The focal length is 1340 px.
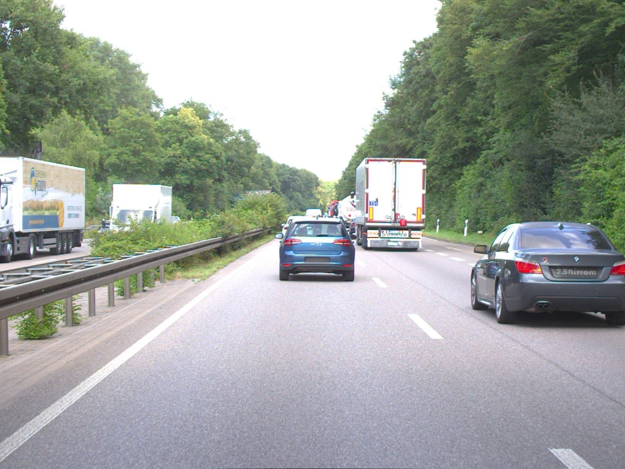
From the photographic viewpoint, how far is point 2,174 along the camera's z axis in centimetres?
5047

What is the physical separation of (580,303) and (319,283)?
12.5 m

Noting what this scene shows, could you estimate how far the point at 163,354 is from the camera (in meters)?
14.4

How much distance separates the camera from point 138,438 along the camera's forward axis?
9135 mm

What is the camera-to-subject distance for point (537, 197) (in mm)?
68320

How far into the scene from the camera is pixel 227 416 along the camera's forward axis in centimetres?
1013

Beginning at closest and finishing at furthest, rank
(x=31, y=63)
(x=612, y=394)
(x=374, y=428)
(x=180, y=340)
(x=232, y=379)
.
1. (x=374, y=428)
2. (x=612, y=394)
3. (x=232, y=379)
4. (x=180, y=340)
5. (x=31, y=63)

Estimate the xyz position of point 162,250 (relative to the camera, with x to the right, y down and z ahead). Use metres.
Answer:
(-3.21, 0.34, 28.60)

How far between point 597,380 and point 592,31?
4789 centimetres

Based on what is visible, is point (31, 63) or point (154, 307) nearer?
point (154, 307)

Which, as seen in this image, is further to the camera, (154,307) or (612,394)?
(154,307)

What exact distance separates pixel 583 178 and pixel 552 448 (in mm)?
47604

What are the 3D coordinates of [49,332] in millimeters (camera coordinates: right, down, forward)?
(-3266, 1209, 16578)

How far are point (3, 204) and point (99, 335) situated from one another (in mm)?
34021

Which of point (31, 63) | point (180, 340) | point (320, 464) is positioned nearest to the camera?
point (320, 464)

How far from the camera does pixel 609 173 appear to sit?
5013cm

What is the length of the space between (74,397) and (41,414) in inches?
36.4

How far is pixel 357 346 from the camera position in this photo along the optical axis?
614 inches

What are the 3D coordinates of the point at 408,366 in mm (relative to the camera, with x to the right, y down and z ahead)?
(970, 1329, 13534)

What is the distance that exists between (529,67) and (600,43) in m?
7.96

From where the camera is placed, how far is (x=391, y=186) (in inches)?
2220

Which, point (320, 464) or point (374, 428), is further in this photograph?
point (374, 428)

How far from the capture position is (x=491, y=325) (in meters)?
18.7
